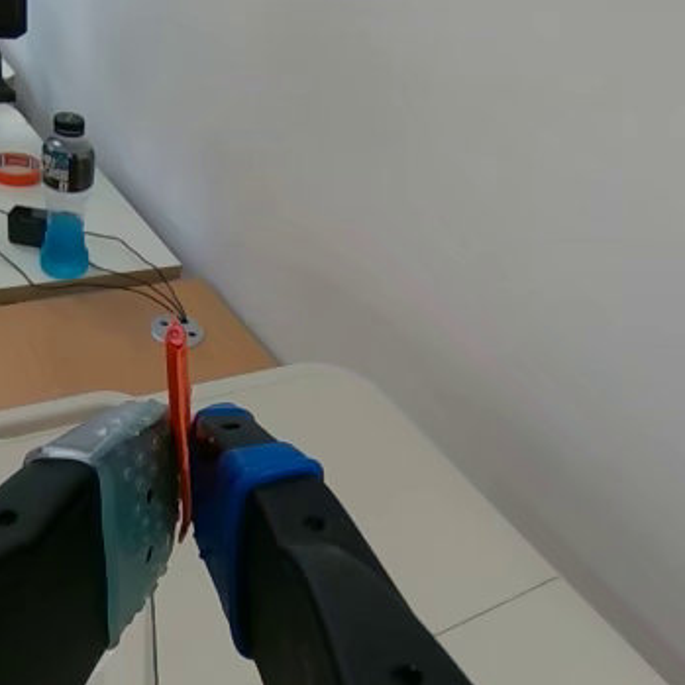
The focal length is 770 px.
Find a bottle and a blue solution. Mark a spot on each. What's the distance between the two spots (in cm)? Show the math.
Bottle: pixel (69, 159), depth ≈ 99.2 cm
Blue solution: pixel (63, 254), depth ≈ 109.7 cm
Difference in the image plane ≈ 10.6 cm
Depth difference = 109.7 − 99.2 = 10.5 cm
Distance = √(difference in the image plane² + depth difference²) = √(10.6² + 10.5²) = 14.9 cm
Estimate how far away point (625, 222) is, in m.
0.61
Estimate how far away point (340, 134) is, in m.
0.86
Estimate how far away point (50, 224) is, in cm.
108.8
